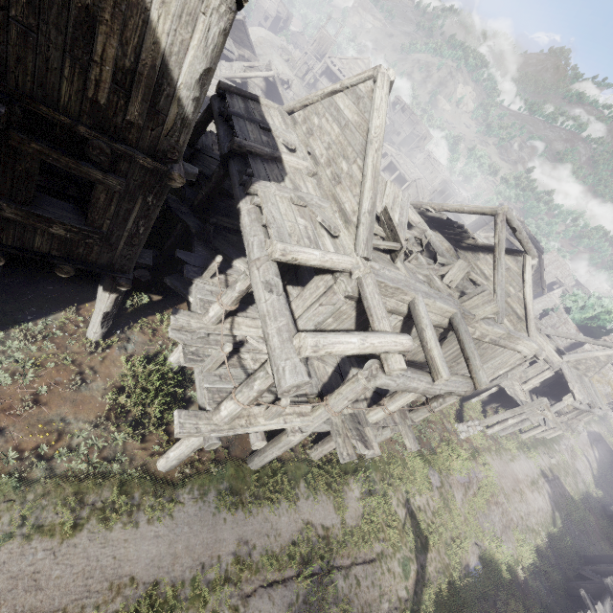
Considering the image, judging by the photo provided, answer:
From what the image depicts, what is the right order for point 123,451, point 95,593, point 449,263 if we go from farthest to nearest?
point 449,263 → point 123,451 → point 95,593

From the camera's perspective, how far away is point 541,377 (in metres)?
21.1

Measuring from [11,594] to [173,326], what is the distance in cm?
493

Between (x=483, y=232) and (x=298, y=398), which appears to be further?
(x=483, y=232)

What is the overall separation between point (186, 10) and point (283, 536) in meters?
10.5

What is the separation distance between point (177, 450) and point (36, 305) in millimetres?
5094

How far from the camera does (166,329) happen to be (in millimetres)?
9312

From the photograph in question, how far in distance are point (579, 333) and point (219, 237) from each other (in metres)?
44.2

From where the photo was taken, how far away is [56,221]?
16.6 ft

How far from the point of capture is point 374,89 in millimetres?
8273

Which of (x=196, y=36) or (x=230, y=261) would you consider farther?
(x=230, y=261)

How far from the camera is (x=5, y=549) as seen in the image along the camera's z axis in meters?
5.11

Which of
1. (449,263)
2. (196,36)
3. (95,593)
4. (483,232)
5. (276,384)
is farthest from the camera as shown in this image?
(483,232)

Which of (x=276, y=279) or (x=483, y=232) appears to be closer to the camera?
(x=276, y=279)

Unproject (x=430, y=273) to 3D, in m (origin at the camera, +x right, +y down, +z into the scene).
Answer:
(4.43, -1.18, 10.94)

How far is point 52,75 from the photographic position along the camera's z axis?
12.1 ft

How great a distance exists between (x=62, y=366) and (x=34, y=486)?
2524 mm

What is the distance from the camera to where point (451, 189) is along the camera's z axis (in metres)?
68.5

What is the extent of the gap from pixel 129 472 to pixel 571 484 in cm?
3399

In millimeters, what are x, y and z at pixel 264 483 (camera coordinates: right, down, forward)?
(-1152, 4887, 8477)

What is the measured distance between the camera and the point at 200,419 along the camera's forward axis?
5.94 m

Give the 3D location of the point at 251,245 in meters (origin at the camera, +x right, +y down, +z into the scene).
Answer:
(-1.22, -1.34, 6.77)

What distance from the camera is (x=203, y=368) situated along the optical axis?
22.2 feet
